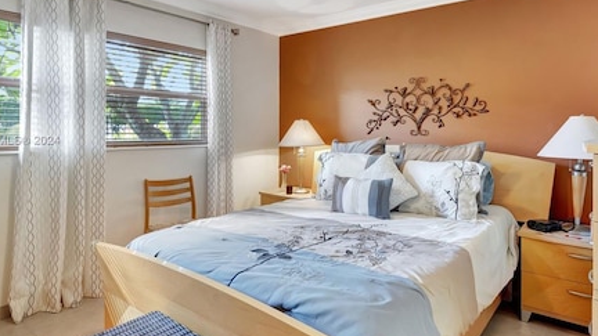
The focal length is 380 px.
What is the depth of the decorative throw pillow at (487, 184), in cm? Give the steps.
Edge pixels: (483, 159), (483, 208)
Physical span ≈ 34.6 cm
Span in the image = 208 - 159 = 49 px
Distance from the camera = focal length · physical span / span in the image = 380 · 34.6 / 49 = 268.3 cm
